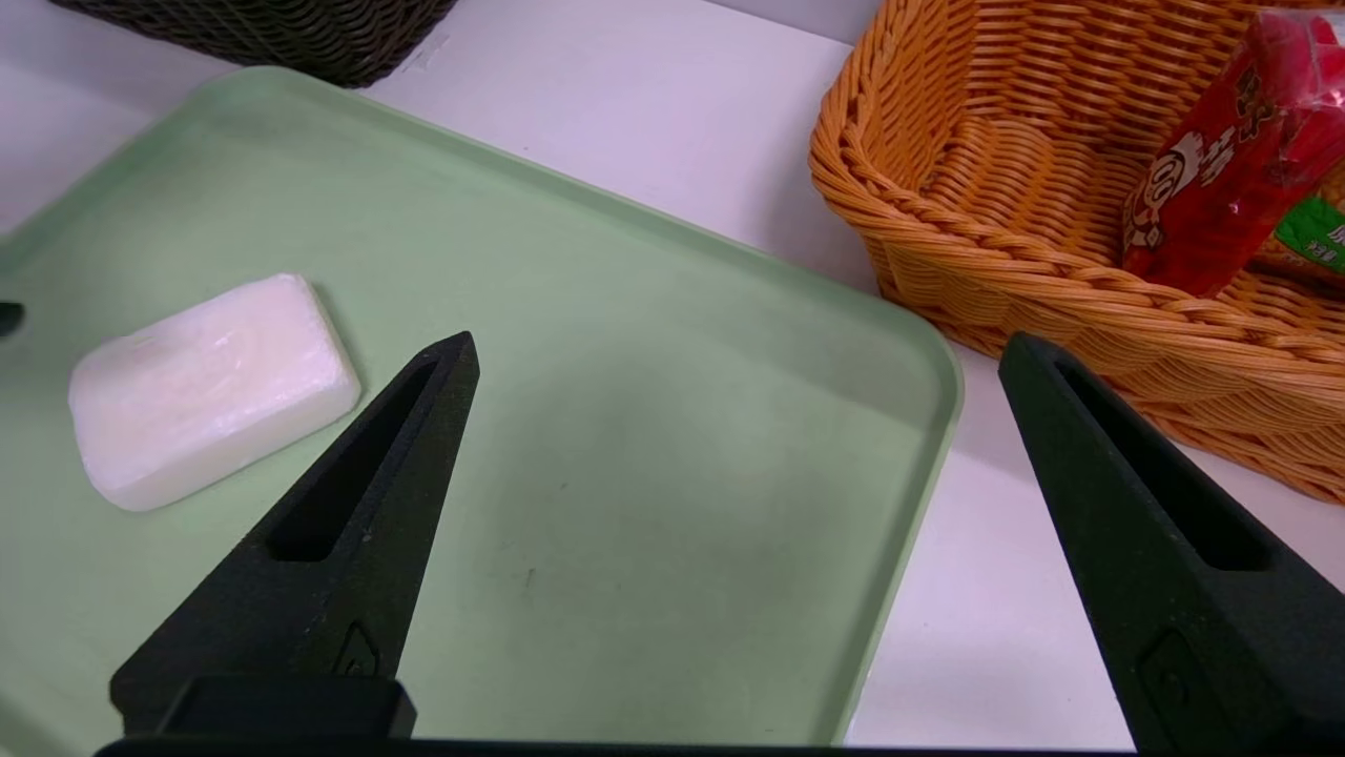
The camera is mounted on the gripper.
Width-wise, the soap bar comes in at 0.061 metres.
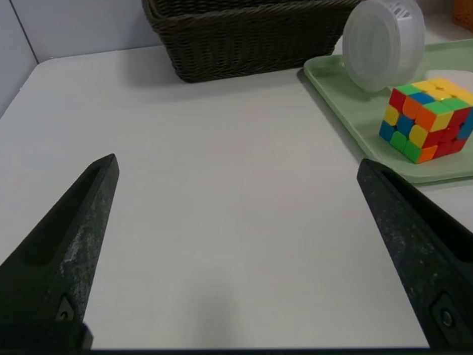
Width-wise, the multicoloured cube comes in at 0.078 metres.
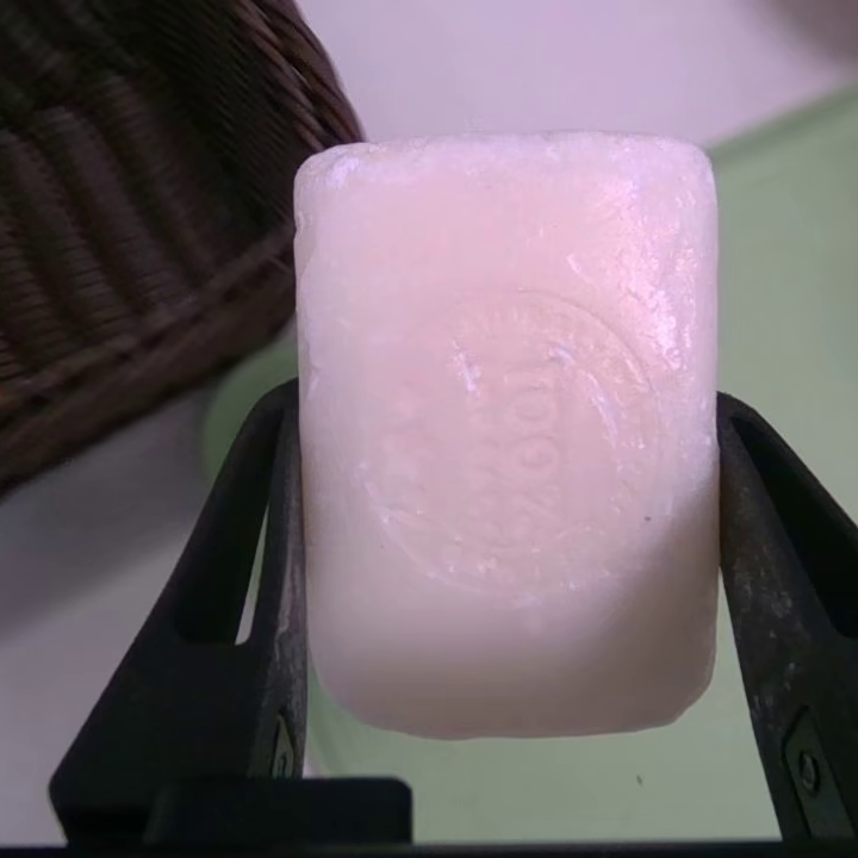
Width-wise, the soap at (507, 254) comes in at 0.061 metres.
